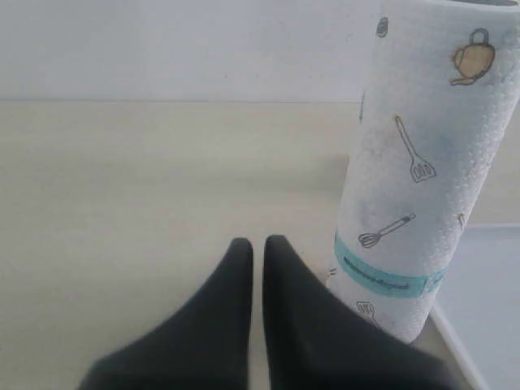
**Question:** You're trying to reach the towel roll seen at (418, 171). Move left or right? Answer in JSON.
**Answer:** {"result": "right"}

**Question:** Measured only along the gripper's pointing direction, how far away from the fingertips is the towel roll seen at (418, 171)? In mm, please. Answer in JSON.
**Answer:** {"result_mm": 102}

